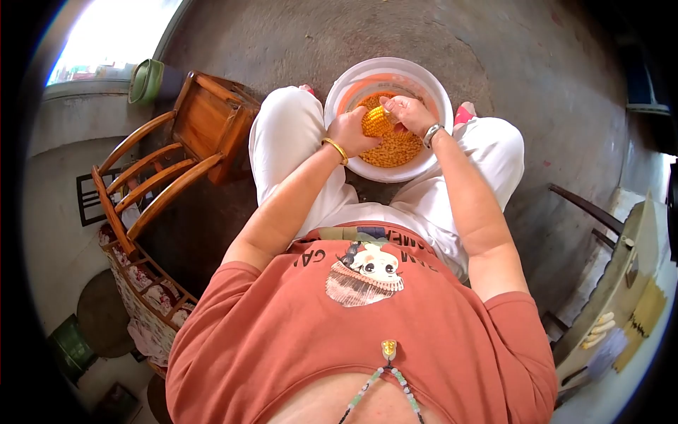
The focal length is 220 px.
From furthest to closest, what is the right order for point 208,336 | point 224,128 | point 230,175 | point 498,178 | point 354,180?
point 354,180, point 230,175, point 224,128, point 498,178, point 208,336

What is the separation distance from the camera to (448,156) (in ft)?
1.10

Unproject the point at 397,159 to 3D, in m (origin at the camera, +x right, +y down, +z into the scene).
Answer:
(0.145, -0.183, 0.692)

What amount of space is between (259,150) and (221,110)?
1.131ft

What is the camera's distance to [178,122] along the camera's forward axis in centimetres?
54.9

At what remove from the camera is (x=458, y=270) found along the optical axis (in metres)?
0.41

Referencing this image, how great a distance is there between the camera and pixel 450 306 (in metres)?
0.21

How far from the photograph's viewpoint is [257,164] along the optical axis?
393 mm

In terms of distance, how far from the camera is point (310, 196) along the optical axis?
1.194ft

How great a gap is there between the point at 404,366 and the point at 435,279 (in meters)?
0.12

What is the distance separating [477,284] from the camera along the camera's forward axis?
0.911 feet

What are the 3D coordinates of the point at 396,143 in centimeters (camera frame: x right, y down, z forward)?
(14.4, -24.1, 69.3)

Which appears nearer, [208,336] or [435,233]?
[208,336]

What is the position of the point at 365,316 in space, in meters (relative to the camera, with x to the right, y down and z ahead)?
(0.012, 0.102, 0.203)

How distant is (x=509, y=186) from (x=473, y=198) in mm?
112

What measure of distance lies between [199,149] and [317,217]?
534mm

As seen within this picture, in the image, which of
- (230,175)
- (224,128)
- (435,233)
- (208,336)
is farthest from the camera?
(230,175)

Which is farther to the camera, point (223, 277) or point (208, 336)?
point (223, 277)

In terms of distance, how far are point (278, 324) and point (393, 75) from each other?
62.9cm

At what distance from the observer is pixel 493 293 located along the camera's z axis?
9.41 inches

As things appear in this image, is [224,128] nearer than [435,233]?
No

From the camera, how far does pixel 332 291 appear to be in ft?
0.74

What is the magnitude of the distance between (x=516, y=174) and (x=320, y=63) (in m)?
0.81
